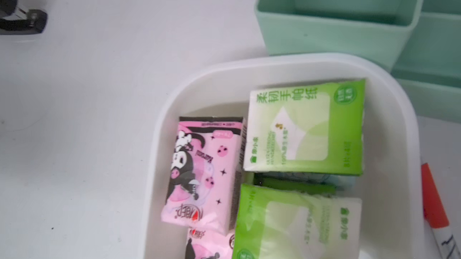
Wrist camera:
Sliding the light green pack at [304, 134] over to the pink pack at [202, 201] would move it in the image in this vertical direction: down.
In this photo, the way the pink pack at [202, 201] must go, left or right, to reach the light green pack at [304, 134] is right.
